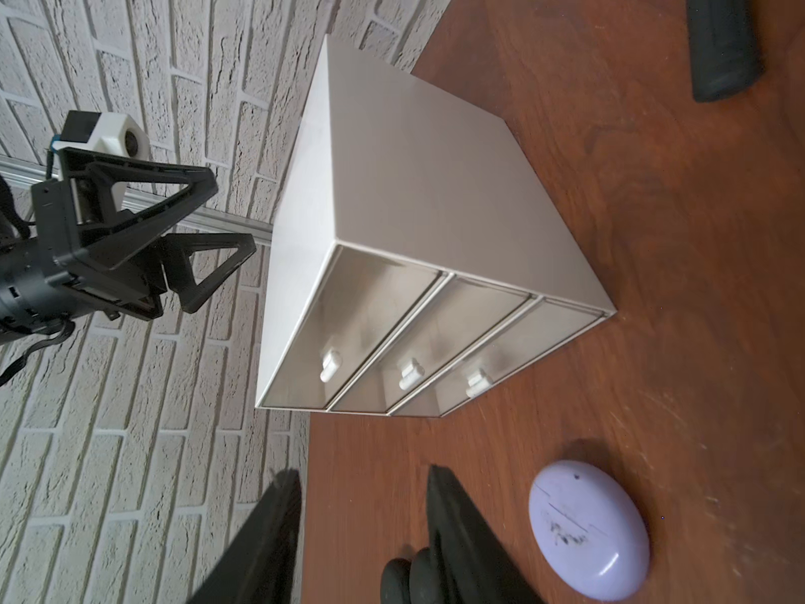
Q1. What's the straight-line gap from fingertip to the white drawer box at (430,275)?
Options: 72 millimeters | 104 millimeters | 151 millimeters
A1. 72 millimeters

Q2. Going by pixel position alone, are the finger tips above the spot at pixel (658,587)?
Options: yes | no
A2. yes

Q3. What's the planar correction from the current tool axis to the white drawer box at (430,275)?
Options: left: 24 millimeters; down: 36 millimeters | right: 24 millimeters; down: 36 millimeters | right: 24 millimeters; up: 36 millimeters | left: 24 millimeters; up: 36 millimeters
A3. right: 24 millimeters; up: 36 millimeters

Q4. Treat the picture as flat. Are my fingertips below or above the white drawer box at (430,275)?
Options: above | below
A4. below

